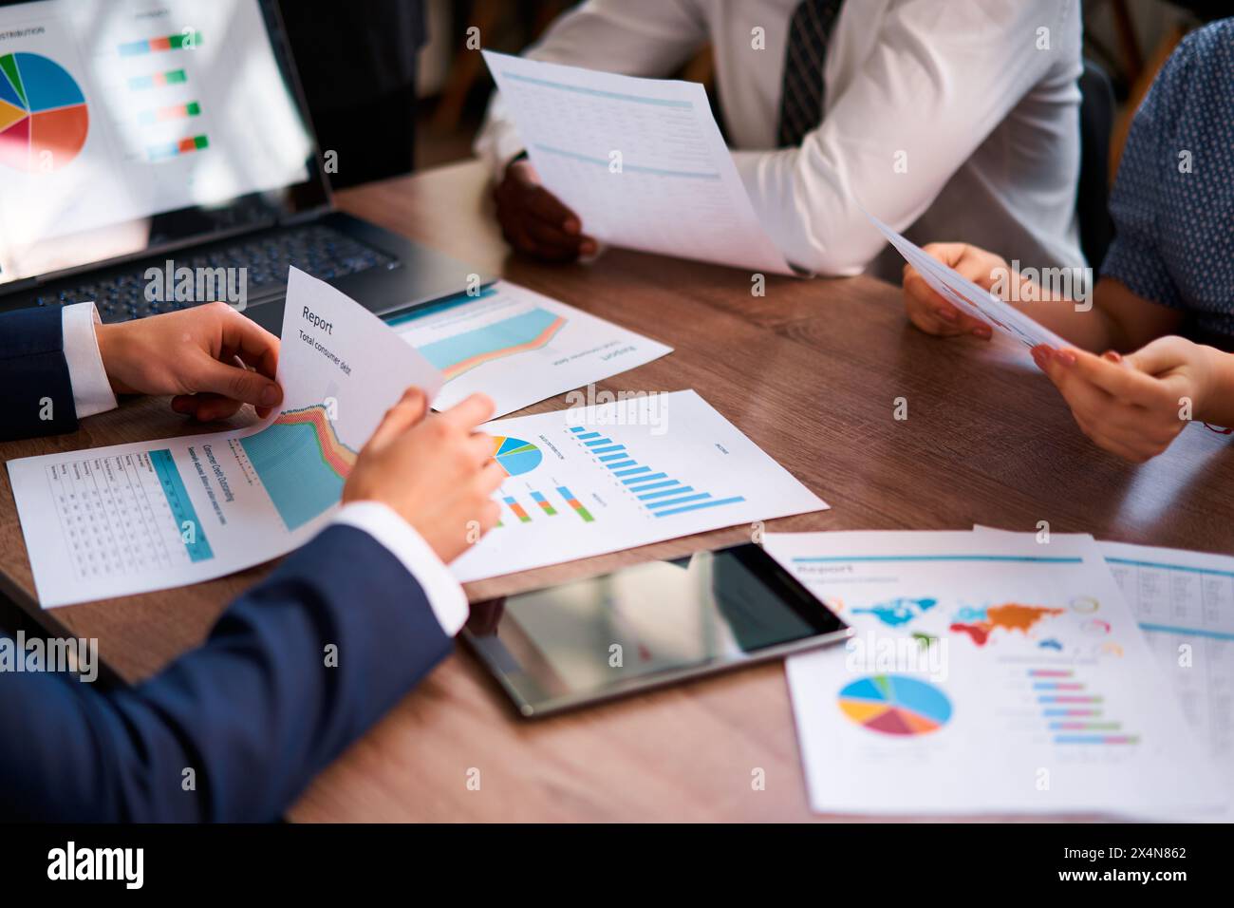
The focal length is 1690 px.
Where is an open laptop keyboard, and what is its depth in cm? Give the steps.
Pixel: (241, 255)
Edge pixels: (36, 304), (394, 259)
Size in pixels = √((394 − 36)² + (304 − 259)²) = 361 px
True size ≈ 29.5 cm
Depth = focal length × true size / size in pixels = 1690 × 29.5 / 361 = 138.1 cm
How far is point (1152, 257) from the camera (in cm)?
137.0
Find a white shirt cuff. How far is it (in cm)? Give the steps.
Pixel: (411, 559)
Edge pixels: (358, 501), (467, 617)
Size in pixels = √((467 − 358)² + (617 − 501)²) = 159 px
True size ≈ 8.7 cm
Depth = focal length × true size / size in pixels = 1690 × 8.7 / 159 = 92.5 cm
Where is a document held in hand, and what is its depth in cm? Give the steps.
Pixel: (223, 468)
Edge pixels: (35, 583), (412, 349)
Size in pixels = √((412 − 35)² + (583 − 349)²) = 444 px
True size ≈ 27.8 cm
Depth = focal length × true size / size in pixels = 1690 × 27.8 / 444 = 105.8 cm
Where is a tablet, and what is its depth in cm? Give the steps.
Pixel: (645, 629)
Edge pixels: (477, 655), (826, 607)
Size in pixels = √((826 − 477)² + (655 − 607)²) = 352 px
True size ≈ 19.7 cm
Depth = focal length × true size / size in pixels = 1690 × 19.7 / 352 = 94.6 cm
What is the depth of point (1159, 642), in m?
0.948
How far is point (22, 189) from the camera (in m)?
1.288
